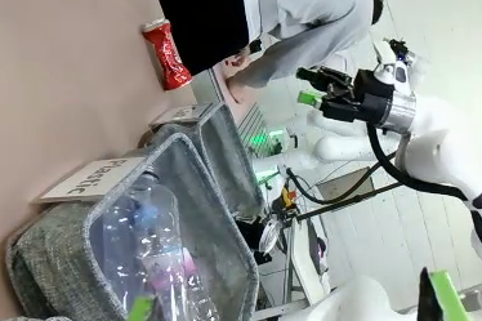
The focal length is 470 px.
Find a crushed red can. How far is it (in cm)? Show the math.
Location: (157, 35)
Edges: (154, 22), (180, 87)
Size in pixels = sqrt((180 - 154)^2 + (87 - 22)^2) = 70 px
Real size ≈ 12.3 cm
Distance = focal length * real size / size in pixels = 470 * 12.3 / 70 = 82.6 cm
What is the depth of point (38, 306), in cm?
31.5
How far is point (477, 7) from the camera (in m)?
2.990
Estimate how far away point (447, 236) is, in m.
3.575
